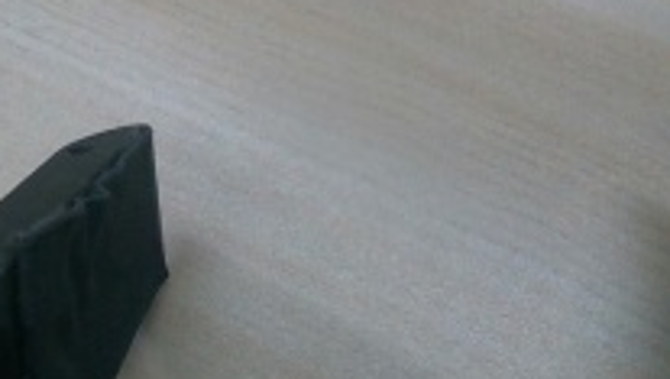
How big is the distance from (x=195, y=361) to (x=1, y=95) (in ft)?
0.187

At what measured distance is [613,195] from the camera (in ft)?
0.358

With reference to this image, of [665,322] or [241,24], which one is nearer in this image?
[665,322]

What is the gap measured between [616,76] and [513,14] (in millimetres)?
21

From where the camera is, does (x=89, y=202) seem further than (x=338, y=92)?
No

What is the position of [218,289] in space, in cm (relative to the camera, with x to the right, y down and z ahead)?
(-1.7, 1.4, 10.6)

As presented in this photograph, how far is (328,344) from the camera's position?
0.102m

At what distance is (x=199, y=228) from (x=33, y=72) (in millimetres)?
42

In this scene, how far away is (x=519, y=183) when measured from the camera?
0.111 metres

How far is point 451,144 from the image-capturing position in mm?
114

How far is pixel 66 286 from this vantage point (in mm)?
70

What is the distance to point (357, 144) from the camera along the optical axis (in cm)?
11.4

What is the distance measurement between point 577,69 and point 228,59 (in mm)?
60

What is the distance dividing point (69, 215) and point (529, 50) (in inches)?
3.24

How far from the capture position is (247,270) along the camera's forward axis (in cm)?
10.7

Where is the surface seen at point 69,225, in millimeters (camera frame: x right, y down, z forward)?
(-26, 3, 70)

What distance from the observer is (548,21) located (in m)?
0.122

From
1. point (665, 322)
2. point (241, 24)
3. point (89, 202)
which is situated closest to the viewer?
point (89, 202)

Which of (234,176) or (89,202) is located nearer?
(89,202)

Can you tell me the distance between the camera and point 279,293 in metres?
0.105

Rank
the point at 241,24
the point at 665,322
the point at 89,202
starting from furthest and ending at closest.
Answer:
the point at 241,24, the point at 665,322, the point at 89,202

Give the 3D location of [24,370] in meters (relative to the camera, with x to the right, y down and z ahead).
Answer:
(-0.027, 0.016, 0.065)

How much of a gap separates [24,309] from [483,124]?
0.076 metres
